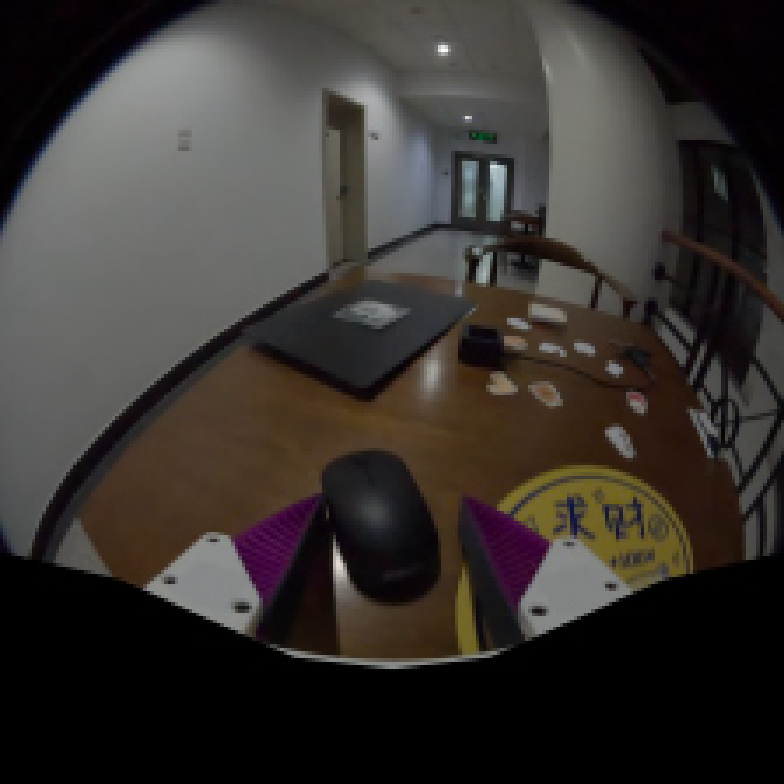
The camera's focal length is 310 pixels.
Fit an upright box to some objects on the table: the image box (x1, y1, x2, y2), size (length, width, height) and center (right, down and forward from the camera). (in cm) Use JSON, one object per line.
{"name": "black computer mouse", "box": [322, 452, 441, 602], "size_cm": [7.7, 5.1, 5.5], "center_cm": [-0.8, 8.0, 16.5]}

